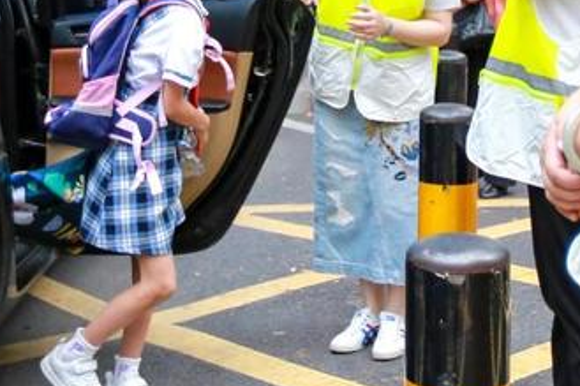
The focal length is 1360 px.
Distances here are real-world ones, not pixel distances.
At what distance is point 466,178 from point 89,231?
1.12 m

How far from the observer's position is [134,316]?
402cm

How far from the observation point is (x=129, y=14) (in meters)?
3.85

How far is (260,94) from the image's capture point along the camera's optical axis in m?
4.52

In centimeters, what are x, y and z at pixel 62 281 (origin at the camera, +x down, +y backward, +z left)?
(37, -566, 95)

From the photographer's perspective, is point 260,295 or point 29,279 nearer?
point 29,279

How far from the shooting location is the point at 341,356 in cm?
473

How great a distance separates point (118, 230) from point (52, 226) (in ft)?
1.05

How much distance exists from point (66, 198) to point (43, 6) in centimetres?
87

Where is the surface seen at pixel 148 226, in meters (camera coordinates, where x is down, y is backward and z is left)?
(0.10, -3.93, 0.41)

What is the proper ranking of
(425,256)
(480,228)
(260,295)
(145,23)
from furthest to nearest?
(480,228)
(260,295)
(145,23)
(425,256)

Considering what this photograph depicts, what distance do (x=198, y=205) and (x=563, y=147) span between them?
271 centimetres

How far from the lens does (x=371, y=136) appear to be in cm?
457

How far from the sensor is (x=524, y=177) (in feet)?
11.2

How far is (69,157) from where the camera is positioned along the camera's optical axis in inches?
161

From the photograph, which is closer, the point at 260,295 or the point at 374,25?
the point at 374,25

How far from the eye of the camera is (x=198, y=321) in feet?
17.0

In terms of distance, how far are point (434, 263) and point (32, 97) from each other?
8.46 feet

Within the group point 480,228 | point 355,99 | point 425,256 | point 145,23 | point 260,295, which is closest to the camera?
point 425,256

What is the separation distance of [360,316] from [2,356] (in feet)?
4.10

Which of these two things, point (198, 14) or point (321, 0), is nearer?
point (198, 14)

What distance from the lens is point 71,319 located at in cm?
514

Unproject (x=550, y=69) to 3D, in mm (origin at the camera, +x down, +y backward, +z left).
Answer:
(-312, -3464, -656)
